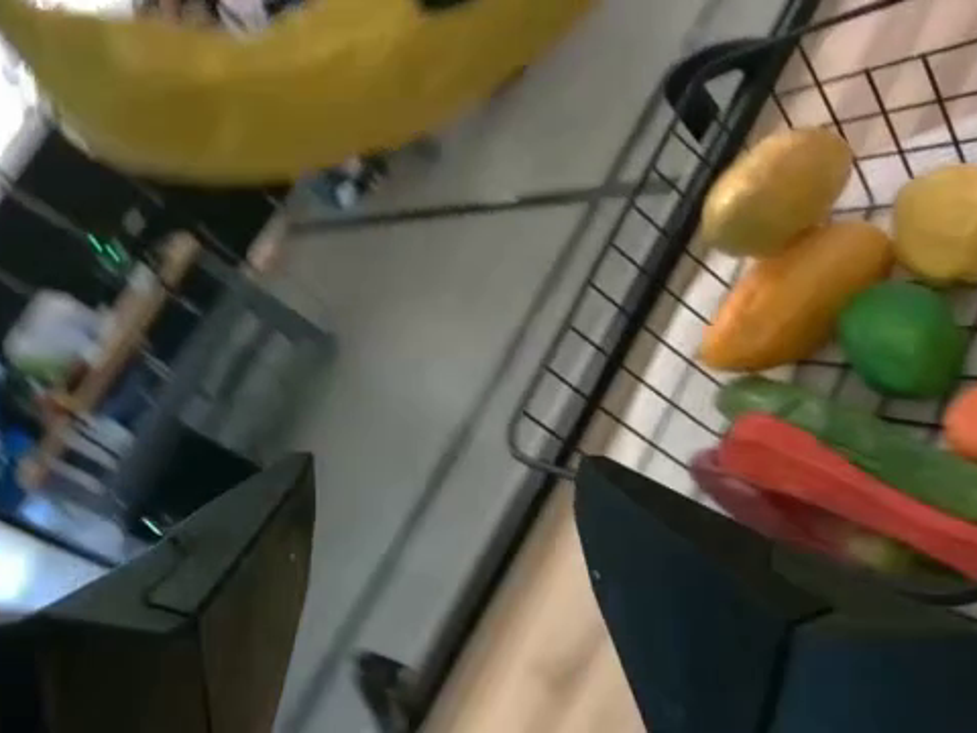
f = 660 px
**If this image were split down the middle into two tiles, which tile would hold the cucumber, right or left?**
right

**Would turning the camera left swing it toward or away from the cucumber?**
away from

